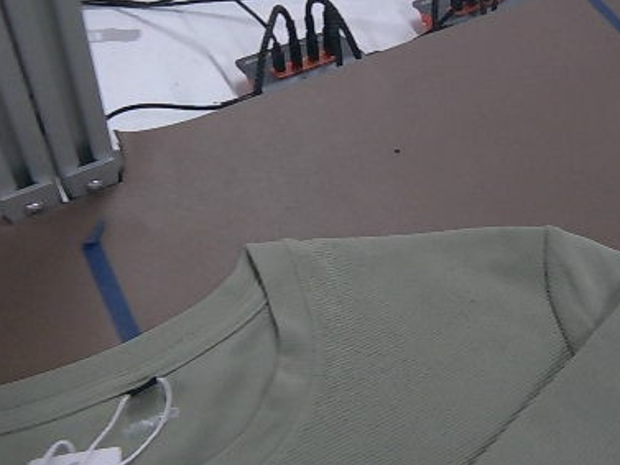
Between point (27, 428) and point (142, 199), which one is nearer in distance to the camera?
point (27, 428)

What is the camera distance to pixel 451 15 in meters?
0.65

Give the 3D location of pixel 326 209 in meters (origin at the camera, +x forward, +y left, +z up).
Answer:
(0.445, -0.010, 0.013)

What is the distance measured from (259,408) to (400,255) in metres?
0.12

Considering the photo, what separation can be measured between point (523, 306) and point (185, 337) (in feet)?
0.60

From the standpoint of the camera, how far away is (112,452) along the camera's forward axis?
1.193 feet

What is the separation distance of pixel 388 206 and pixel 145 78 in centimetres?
27.9

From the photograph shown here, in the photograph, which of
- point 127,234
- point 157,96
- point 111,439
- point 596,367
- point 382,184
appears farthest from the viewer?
point 157,96

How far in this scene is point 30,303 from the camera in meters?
0.40

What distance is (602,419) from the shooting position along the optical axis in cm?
38.2

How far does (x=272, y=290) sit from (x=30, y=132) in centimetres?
14.2

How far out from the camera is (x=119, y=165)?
0.44 meters

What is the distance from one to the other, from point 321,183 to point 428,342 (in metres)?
0.12

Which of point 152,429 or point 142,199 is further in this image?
point 142,199

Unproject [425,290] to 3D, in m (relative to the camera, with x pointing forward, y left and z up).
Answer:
(0.418, -0.063, -0.032)

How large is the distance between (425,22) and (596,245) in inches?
12.00

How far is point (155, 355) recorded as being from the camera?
0.39m

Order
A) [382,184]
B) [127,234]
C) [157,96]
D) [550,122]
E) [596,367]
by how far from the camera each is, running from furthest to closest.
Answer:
[157,96] > [550,122] > [382,184] > [127,234] > [596,367]

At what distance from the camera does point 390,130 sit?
0.48m

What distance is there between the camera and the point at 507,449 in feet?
1.22

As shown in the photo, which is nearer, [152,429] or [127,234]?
[152,429]

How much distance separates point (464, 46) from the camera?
52.6cm

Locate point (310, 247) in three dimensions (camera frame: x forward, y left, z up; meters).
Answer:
(0.426, 0.000, -0.008)
